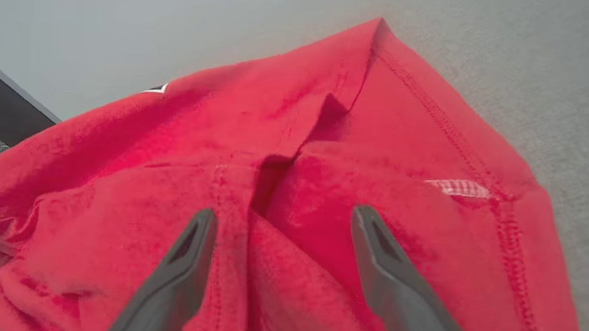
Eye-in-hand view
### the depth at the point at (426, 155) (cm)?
15.8 cm

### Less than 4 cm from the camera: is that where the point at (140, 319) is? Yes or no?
no

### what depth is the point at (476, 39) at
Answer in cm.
19.5 cm

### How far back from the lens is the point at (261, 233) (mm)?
119 mm

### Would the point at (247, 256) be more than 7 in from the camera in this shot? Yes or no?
no

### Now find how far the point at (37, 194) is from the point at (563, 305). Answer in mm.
294 mm

